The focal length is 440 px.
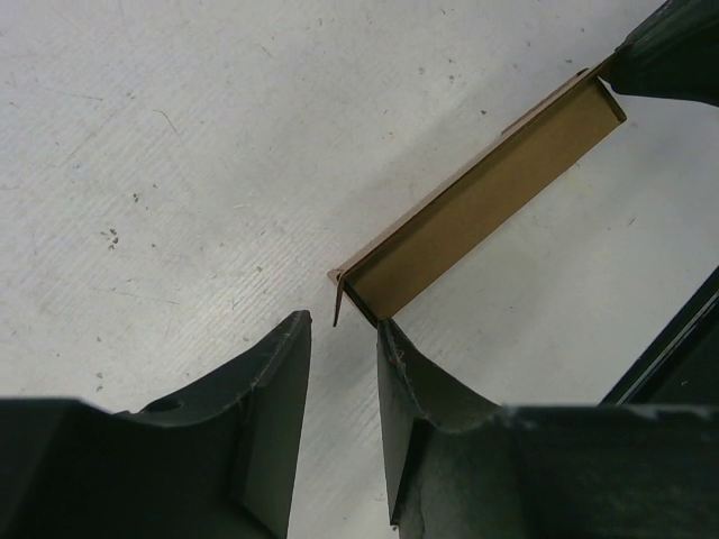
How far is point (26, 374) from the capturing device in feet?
0.78

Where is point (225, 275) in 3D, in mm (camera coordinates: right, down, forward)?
(-73, 1, 244)

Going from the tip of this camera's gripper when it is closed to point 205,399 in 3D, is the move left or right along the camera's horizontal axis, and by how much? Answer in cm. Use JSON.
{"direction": "left", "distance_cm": 2.2}

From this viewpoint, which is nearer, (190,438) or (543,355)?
(190,438)

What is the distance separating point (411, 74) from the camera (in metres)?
0.25

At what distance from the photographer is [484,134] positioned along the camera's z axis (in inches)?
10.00

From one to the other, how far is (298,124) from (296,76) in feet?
0.09

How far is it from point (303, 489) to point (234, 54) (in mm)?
246

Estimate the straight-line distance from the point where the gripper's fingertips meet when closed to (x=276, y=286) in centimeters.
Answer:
10.4

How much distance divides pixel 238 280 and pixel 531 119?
16.5cm

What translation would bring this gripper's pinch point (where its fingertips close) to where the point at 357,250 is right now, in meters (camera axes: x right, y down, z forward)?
(0.005, -0.030, 0.099)

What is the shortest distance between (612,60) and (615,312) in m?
0.15

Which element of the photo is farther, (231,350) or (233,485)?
(231,350)

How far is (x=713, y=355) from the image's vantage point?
0.26 m

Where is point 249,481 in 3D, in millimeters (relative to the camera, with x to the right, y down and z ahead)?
(-17, 33, 71)

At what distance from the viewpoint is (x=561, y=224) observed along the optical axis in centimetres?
25.4

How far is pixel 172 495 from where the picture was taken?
50mm

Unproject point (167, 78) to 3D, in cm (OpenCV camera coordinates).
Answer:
(-10.7, -11.1, 24.7)

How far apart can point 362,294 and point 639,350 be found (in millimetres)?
188

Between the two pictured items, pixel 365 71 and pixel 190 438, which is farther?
pixel 365 71

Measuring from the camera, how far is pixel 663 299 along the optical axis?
0.26 meters

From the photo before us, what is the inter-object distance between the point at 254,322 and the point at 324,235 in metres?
0.06

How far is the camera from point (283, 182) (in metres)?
0.25

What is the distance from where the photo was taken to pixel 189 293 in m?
0.24

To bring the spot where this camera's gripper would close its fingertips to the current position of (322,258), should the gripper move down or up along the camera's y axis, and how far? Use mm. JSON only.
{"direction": "up", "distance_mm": 26}
